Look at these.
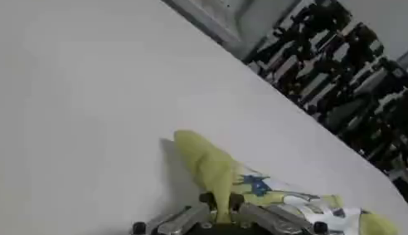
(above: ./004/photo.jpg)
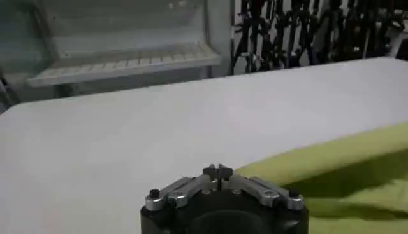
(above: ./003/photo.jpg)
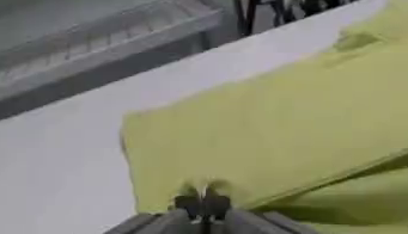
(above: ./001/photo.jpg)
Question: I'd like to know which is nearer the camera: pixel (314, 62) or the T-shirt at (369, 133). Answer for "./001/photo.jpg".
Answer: the T-shirt at (369, 133)

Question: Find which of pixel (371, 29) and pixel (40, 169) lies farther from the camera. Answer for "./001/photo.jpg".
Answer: pixel (371, 29)

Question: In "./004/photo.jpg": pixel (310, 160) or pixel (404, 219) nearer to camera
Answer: pixel (310, 160)

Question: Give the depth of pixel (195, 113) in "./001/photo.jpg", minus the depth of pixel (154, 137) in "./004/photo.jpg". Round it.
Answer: 16 cm

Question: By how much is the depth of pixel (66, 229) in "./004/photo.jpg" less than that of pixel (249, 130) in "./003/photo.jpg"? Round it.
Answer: 25 cm

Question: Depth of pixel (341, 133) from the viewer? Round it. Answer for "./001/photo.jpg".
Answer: 32 cm

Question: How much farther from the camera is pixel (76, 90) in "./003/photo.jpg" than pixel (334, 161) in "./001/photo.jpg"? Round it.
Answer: 102 cm

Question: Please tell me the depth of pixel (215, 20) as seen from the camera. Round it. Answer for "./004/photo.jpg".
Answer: 98 cm

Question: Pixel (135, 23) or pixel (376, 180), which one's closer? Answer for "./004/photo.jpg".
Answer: pixel (135, 23)

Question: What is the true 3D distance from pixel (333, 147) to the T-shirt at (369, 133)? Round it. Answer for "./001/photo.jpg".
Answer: 3 cm

